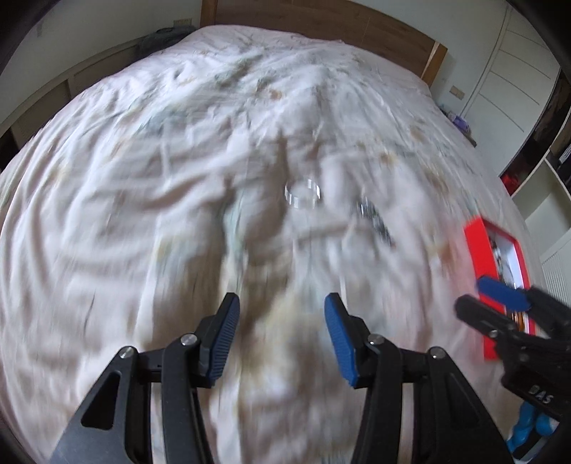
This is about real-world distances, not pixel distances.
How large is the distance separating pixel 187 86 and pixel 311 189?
34.4cm

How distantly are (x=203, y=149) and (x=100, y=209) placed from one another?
0.135 meters

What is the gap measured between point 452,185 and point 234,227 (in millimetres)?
405

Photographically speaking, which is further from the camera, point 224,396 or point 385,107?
point 385,107

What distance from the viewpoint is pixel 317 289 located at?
0.183 metres

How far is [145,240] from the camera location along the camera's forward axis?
0.525ft

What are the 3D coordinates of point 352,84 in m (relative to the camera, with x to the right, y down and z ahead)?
(0.221, -0.495, 0.543)

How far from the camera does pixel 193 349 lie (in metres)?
0.070

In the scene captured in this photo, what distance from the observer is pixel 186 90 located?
0.304 m

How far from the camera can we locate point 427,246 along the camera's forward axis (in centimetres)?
22.7

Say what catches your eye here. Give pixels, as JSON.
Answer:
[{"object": "red box", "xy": [478, 250]}, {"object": "clear ring-shaped bracelet", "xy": [302, 194]}, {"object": "dark silver chain bracelet", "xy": [375, 218]}]

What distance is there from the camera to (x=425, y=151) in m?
0.371

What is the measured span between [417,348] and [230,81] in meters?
0.542

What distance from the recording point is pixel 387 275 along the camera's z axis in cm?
20.2

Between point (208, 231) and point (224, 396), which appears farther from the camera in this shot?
point (208, 231)

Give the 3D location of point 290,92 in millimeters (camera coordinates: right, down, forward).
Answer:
(15, -300, 374)

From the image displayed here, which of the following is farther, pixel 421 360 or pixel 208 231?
pixel 208 231

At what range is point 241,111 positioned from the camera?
0.303 metres
